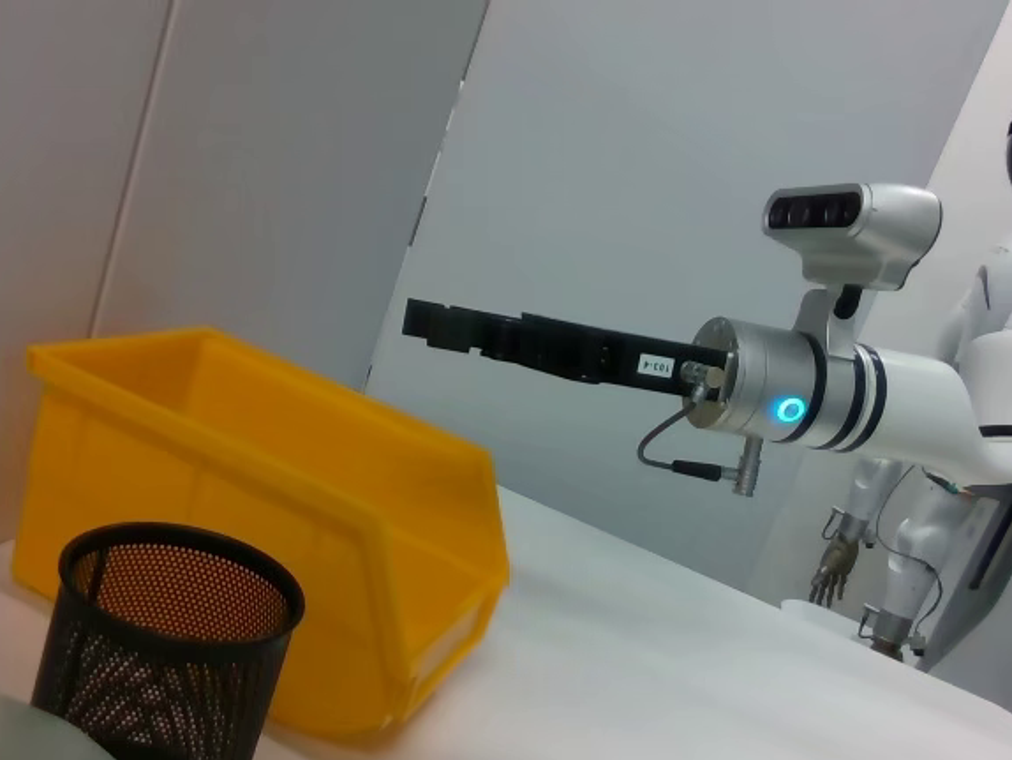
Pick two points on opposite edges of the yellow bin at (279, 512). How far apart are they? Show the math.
Physical span ≈ 24.0 cm
Opposite edges: (34, 433), (483, 632)
Span in pixels = √((483 − 34)² + (632 − 433)²) = 491 px
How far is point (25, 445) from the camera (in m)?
0.55
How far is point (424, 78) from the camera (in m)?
0.81
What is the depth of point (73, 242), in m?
0.52
